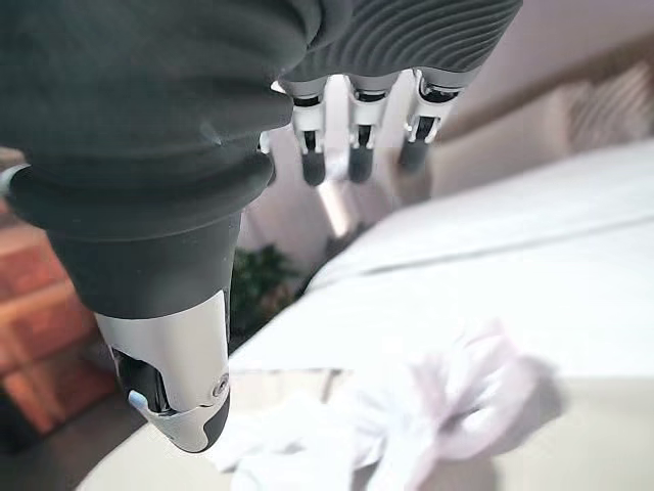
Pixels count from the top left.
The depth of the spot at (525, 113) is 1267 mm.
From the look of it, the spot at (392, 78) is 134 mm from the camera.
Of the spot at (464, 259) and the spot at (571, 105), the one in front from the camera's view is the spot at (464, 259).
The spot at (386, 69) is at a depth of 91 mm.
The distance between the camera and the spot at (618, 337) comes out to 357 mm.
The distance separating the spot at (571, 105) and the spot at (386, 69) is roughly 1498 mm.
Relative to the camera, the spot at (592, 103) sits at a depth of 1121 mm.
